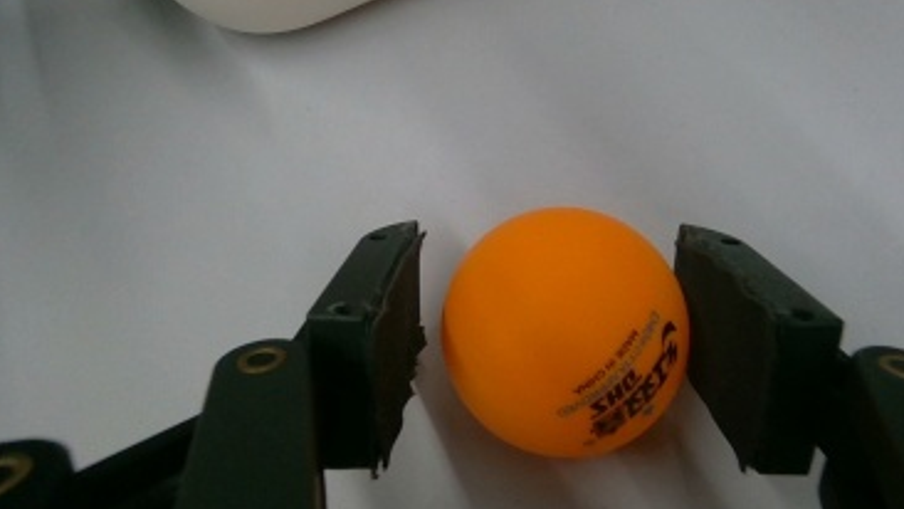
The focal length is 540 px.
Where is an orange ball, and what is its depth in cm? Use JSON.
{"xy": [564, 310], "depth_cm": 6.2}
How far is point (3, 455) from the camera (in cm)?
5.2
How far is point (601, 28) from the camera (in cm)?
14.8
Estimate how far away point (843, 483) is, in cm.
6.0
